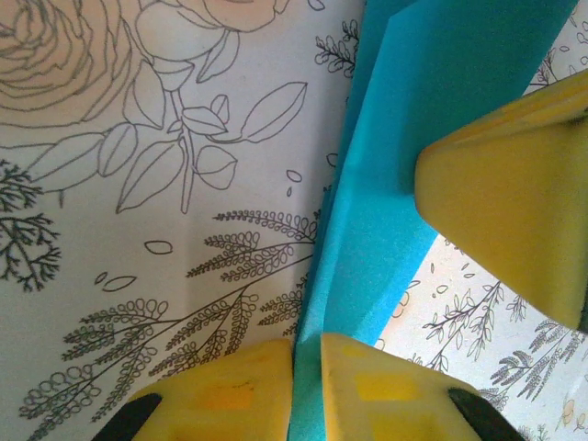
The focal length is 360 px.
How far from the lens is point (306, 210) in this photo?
0.090 meters

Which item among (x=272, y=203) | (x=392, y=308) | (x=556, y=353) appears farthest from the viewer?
(x=556, y=353)

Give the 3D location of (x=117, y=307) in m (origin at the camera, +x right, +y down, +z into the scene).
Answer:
(-0.036, 0.017, 0.072)

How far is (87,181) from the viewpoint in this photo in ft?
0.217

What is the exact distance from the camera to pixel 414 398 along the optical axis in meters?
0.064

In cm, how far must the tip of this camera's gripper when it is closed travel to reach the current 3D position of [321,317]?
1.0

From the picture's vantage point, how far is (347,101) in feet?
0.297

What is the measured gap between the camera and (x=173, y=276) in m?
0.076

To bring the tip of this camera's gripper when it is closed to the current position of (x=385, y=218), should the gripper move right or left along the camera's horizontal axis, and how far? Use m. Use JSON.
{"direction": "right", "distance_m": 0.022}

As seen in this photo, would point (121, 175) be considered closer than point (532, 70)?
Yes

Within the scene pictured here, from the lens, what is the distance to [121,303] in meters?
0.072

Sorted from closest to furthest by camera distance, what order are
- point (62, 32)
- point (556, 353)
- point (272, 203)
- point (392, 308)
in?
point (62, 32) → point (272, 203) → point (392, 308) → point (556, 353)

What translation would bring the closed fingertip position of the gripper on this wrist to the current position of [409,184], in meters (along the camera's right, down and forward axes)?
(0.028, -0.044, 0.003)

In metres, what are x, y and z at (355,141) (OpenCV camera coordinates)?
(0.015, -0.020, 0.090)

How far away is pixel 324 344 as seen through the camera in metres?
0.084

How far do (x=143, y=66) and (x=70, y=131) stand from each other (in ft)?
0.060

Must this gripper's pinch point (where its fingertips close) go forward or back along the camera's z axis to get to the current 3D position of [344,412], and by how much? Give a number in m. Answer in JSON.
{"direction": "back", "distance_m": 0.036}

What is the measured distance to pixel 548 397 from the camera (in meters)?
0.169

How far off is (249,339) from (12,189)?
0.188 ft

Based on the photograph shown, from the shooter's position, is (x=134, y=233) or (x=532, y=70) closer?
(x=134, y=233)

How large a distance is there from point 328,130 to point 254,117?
0.065ft

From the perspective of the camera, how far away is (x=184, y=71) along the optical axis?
2.82 inches

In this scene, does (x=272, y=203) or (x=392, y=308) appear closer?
(x=272, y=203)

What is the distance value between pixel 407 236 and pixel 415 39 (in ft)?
0.170

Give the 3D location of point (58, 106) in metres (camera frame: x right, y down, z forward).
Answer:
(-0.042, -0.020, 0.062)

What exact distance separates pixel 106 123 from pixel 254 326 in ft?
0.180
